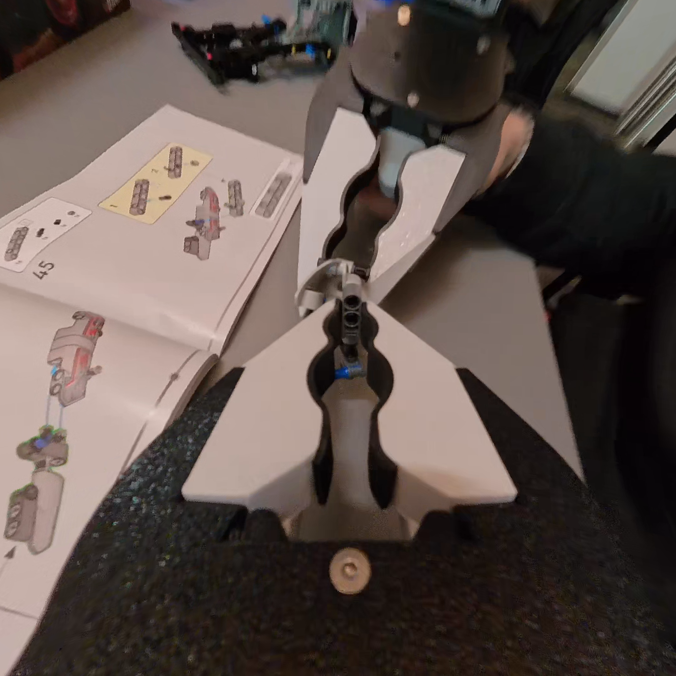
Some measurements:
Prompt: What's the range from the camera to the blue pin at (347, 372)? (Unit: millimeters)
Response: 151 mm

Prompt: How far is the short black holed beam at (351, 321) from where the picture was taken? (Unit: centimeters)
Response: 13.6 cm

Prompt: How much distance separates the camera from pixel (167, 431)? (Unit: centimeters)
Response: 7.8 cm

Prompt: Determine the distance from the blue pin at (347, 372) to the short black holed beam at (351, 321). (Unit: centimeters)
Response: 2.7 cm

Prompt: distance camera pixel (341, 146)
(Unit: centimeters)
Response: 16.3 cm

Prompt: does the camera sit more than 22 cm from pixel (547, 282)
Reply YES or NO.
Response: YES

